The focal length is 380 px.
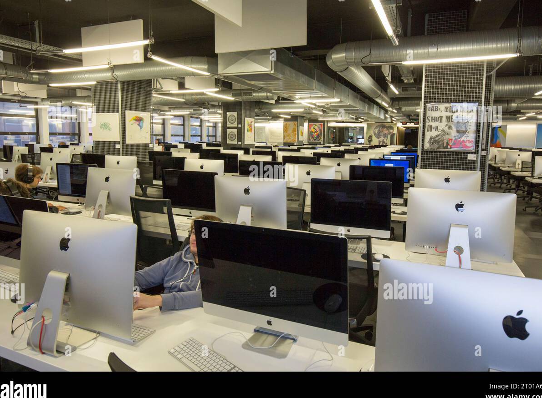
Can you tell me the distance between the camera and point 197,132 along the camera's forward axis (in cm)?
2899

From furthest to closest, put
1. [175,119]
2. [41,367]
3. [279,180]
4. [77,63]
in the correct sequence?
1. [175,119]
2. [77,63]
3. [279,180]
4. [41,367]

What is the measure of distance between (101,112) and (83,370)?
10759 mm

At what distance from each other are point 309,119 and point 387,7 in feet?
86.0

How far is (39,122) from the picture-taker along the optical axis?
16808mm

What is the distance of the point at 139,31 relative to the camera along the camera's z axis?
7.21 metres

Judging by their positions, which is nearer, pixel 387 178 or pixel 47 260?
pixel 47 260

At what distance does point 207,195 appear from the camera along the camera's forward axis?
3.92 m

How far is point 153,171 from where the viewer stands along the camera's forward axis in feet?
20.8

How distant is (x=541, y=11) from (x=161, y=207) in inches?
320

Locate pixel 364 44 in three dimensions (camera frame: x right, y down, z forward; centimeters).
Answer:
(174, -287, 694)

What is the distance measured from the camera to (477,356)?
107cm

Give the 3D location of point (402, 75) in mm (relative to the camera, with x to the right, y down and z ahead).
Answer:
(3393, -3186, 9645)

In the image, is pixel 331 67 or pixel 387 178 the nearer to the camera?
pixel 387 178

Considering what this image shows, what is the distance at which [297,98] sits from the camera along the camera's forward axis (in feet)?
37.3

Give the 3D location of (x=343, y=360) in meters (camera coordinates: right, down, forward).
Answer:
(0.33, 0.74, 1.74)

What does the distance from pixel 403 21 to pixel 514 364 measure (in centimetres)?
808

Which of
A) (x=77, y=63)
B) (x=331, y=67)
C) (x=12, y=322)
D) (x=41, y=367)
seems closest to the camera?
(x=41, y=367)

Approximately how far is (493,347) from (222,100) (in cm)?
1648

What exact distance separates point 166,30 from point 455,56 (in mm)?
6440

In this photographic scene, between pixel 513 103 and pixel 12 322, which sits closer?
pixel 12 322

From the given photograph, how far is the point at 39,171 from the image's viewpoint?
5.41 m

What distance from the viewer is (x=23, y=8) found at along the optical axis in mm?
7549
